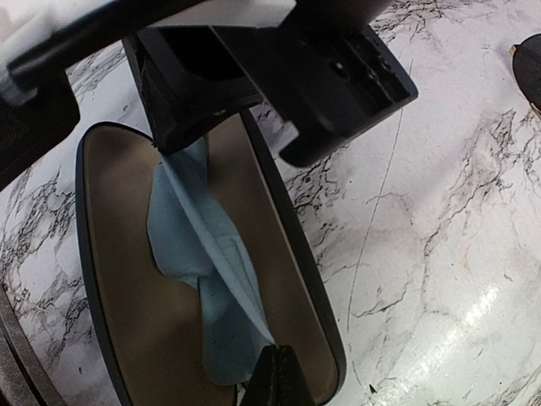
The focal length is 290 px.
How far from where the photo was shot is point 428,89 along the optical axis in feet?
0.539

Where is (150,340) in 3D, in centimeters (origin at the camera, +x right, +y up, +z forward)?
(-5.2, -5.5, 10.3)

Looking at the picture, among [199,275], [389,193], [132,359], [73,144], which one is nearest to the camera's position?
[132,359]

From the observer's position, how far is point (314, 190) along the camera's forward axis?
0.512 feet

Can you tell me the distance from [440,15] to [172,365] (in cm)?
31.5

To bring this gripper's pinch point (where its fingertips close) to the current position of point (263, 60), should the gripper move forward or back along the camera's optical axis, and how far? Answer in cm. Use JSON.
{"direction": "back", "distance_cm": 4.7}

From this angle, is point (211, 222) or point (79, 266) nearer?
point (211, 222)

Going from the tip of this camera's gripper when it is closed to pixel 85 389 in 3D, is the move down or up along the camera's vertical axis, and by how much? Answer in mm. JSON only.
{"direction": "down", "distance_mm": 72}

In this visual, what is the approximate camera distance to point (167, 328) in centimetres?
11.3

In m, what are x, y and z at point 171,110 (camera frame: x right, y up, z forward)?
(-0.028, 0.026, 0.070)

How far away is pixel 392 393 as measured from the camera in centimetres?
12.0

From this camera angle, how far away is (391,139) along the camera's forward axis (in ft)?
0.518

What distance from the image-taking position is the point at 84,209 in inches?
3.93

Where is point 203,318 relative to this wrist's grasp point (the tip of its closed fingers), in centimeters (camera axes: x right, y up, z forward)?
(-3.6, 0.0, 3.6)

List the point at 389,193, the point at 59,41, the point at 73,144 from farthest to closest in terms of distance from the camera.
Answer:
the point at 73,144, the point at 389,193, the point at 59,41

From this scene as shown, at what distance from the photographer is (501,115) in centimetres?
15.1

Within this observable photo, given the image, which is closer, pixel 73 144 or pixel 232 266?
pixel 232 266

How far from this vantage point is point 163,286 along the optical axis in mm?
122

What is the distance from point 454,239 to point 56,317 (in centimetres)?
26.9

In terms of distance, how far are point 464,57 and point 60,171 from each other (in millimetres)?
342

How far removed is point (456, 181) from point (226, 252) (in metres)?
0.135

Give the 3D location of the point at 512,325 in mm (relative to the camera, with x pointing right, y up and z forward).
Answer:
(137, -67, 117)

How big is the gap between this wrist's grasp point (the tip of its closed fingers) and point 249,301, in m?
0.024

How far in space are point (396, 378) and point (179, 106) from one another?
0.504ft

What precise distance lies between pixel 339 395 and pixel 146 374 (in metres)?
0.095

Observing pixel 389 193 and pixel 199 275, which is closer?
pixel 199 275

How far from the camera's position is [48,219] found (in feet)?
0.595
